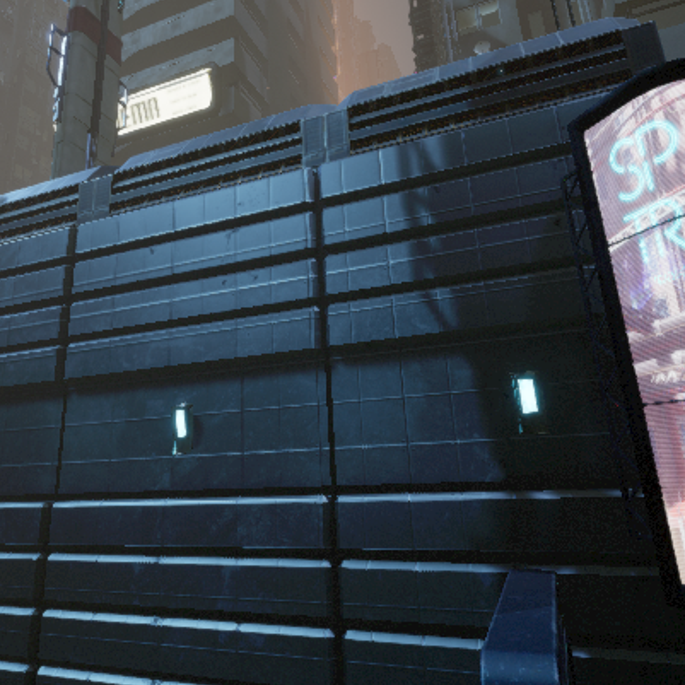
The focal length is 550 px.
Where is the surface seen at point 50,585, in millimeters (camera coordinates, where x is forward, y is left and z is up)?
(10602, 5530, -4501)

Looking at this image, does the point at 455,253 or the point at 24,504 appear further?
the point at 24,504

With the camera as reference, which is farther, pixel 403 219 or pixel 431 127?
pixel 431 127

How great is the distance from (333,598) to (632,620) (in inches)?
160

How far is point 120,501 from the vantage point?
10.5 meters

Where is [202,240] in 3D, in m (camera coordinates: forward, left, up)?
(10.79, 2.85, 2.12)

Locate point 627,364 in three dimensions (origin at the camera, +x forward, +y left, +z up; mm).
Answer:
(7488, -3762, -245)

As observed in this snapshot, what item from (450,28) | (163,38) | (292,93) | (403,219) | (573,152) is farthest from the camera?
(292,93)

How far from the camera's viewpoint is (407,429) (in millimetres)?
9005

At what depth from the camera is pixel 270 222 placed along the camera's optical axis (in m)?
10.3

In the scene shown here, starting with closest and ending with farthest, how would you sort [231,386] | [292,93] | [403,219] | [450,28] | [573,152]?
[573,152] < [403,219] < [231,386] < [450,28] < [292,93]

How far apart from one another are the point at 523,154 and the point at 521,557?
617 centimetres

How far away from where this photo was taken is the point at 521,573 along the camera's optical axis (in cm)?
768

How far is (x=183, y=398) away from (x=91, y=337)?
273 cm

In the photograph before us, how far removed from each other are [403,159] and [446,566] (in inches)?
260

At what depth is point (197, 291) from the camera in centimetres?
1061

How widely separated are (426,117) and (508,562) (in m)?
7.62

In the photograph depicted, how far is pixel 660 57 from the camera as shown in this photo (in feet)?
28.8

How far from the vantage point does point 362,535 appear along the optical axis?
8.76 meters

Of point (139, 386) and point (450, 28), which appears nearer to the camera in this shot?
point (139, 386)

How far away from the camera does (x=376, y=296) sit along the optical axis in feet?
31.3

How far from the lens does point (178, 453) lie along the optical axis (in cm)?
1037

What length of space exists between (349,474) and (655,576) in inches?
169
